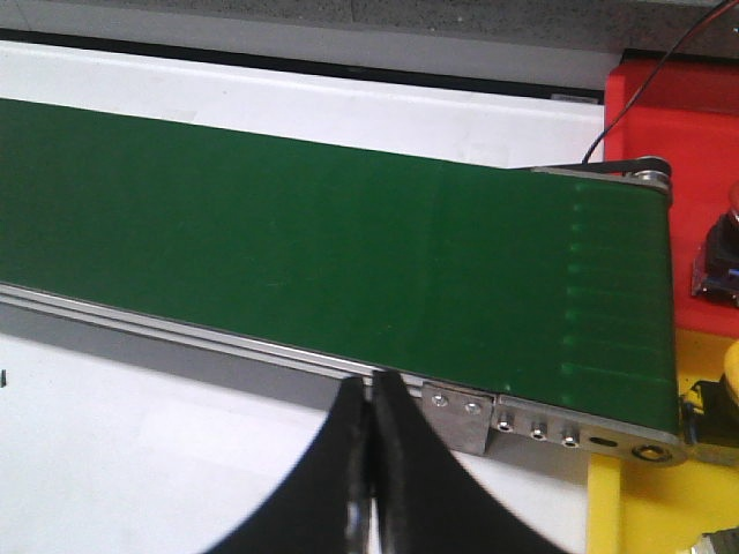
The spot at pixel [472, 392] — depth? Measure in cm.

26.1 cm

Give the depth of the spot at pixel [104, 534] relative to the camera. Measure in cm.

30.0 cm

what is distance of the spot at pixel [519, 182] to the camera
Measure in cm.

33.9 cm

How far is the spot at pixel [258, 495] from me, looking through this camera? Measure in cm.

30.7 cm

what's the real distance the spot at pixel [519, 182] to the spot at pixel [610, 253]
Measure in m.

0.068 m

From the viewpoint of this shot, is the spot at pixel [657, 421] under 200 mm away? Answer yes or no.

no

